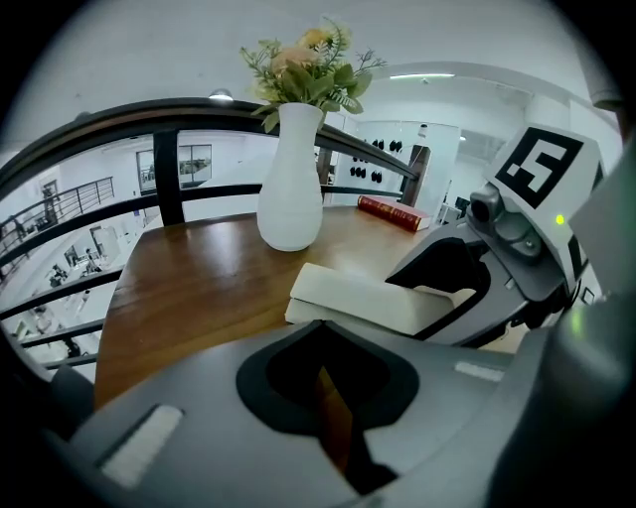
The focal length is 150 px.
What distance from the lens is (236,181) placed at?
1.549 m

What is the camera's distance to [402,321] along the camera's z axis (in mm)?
119

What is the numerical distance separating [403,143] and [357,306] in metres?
3.894

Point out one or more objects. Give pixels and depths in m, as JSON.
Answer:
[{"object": "case", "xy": [369, 298], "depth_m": 0.126}]

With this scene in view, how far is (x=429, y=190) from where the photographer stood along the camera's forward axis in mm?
2547

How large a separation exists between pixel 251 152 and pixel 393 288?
16.907ft

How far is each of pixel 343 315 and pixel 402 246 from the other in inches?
10.66

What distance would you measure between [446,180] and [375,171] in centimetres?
165.0

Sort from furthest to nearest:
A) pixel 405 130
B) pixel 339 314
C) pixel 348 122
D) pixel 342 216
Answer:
1. pixel 348 122
2. pixel 405 130
3. pixel 342 216
4. pixel 339 314

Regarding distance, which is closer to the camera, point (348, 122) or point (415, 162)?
point (415, 162)

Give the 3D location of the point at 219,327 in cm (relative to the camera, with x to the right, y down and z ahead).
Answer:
(-8.8, 6.7, 10.8)

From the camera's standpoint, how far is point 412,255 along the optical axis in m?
0.152

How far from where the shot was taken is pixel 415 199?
1.279 m

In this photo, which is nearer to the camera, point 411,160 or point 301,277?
point 301,277

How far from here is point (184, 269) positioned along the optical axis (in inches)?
6.07

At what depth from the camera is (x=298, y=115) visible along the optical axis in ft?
0.470

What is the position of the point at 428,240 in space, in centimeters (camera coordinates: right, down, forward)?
(11.8, -1.1, 14.3)

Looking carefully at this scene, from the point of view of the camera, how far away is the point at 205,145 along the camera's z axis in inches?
132.65
